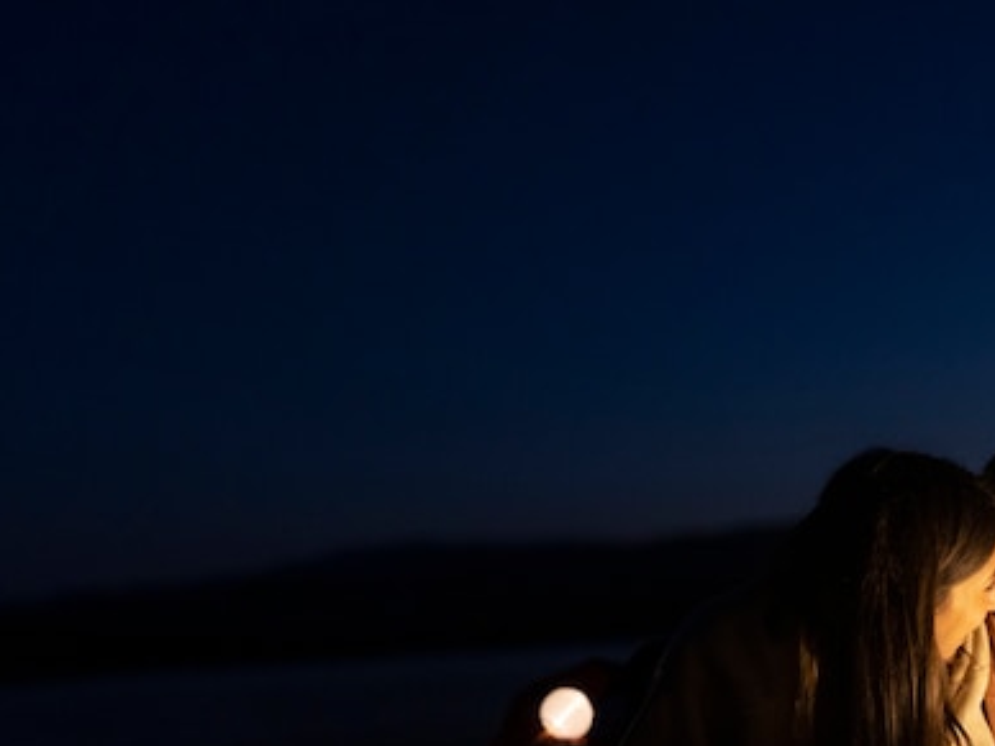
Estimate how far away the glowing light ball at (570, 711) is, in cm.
532.8
